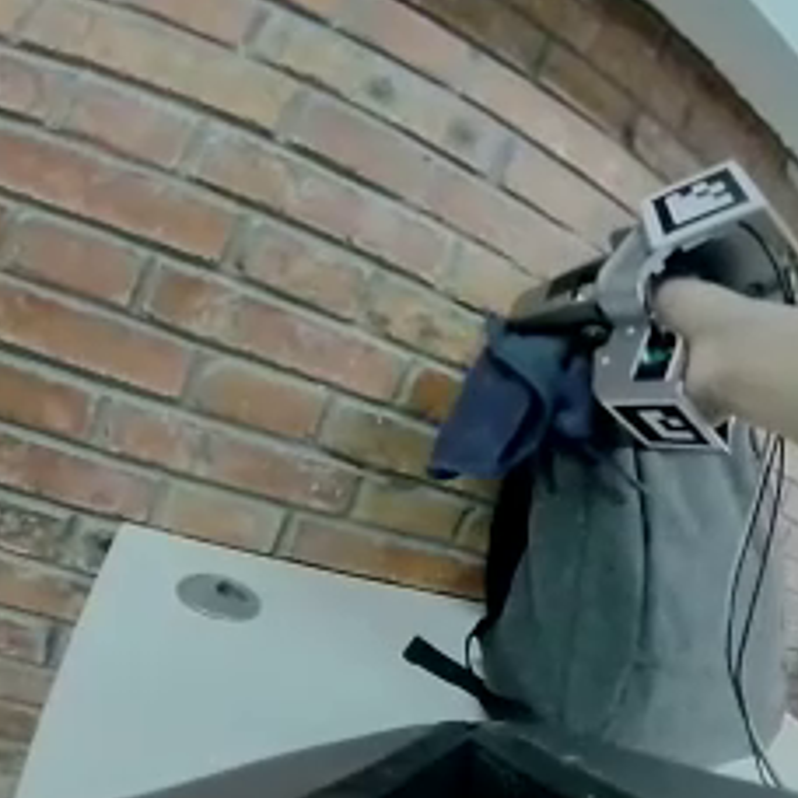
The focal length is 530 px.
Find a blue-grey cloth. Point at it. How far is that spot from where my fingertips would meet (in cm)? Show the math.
Where the fingertips would meet: at (491, 715), depth ≈ 11.0 cm
Blue-grey cloth: at (530, 397), depth ≈ 34.7 cm
Forward = object depth - fingertip depth = 34.7 - 11.0 = 23.7 cm
Right of the fingertips ≈ 4.2 cm
Down from the fingertips ≈ -10.4 cm
Distance = √(forward² + right² + down²) = √(23.7² + 4.2² + (-10.4)²) = 26.2 cm
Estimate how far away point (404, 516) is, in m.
0.528
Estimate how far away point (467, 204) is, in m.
0.457
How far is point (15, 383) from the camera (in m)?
0.356
